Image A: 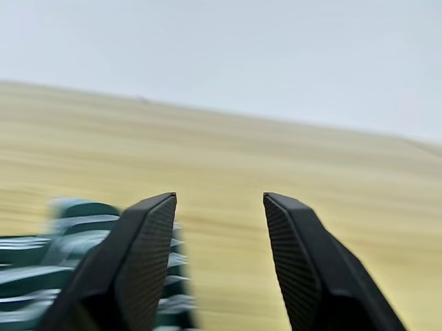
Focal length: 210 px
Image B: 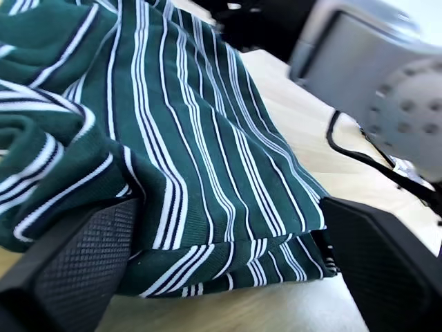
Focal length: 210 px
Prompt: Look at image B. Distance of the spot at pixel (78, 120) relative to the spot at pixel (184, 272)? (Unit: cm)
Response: 7.4 cm

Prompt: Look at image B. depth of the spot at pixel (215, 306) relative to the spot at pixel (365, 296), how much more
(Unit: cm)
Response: 7.0 cm

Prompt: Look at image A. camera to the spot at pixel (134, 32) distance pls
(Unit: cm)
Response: 45.1 cm

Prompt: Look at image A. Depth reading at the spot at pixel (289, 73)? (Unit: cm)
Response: 47.2 cm

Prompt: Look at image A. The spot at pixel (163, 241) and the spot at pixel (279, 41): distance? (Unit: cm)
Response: 50.0 cm

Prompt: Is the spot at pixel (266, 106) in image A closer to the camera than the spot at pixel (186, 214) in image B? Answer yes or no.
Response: No

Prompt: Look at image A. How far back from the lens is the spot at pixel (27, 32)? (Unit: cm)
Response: 46.4 cm

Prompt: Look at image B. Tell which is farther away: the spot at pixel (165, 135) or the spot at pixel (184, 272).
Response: The spot at pixel (165, 135)

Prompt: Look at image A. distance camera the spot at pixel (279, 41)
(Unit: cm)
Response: 44.4 cm

